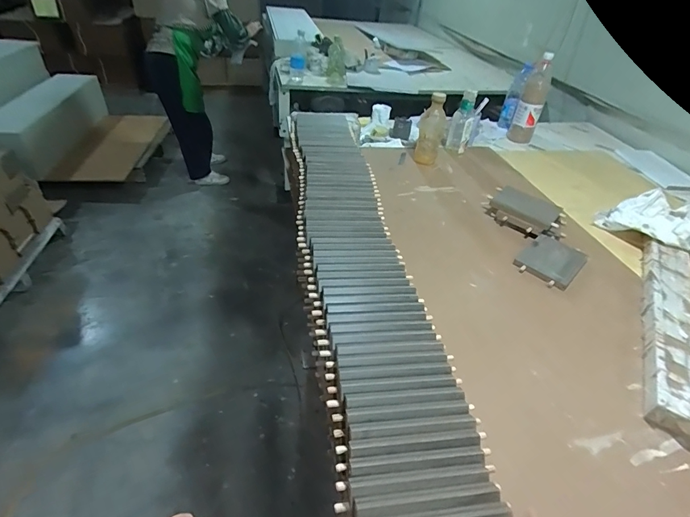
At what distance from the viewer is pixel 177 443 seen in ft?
4.70

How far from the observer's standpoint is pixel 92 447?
1427 millimetres

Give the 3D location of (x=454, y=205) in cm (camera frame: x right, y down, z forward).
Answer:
(29.7, -14.3, 105.3)

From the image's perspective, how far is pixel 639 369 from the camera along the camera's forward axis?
685 mm

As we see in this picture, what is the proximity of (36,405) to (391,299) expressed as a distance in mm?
1702

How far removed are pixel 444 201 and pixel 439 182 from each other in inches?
4.27

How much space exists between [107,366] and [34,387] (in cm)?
29.1

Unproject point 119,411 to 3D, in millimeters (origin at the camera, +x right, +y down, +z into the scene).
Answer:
(-892, 602, 1530)

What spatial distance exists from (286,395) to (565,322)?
3.663ft

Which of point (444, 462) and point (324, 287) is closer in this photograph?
point (444, 462)

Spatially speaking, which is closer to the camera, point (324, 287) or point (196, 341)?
point (324, 287)

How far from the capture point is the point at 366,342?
0.56 metres

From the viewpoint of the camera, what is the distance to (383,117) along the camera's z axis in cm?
147.5

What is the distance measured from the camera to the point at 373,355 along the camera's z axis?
0.55m

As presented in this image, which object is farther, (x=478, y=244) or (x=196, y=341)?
(x=196, y=341)

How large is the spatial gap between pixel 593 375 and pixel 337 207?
569mm

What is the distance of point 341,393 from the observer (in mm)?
498

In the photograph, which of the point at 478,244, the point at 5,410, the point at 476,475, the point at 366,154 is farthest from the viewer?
the point at 5,410

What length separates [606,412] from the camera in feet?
2.02

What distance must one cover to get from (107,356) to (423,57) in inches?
91.65

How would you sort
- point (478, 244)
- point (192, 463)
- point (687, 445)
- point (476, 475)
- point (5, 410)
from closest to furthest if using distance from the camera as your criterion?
point (476, 475)
point (687, 445)
point (478, 244)
point (192, 463)
point (5, 410)

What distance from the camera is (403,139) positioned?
1.38 meters

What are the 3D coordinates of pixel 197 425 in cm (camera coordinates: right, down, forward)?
(-56.3, 63.9, 148.0)
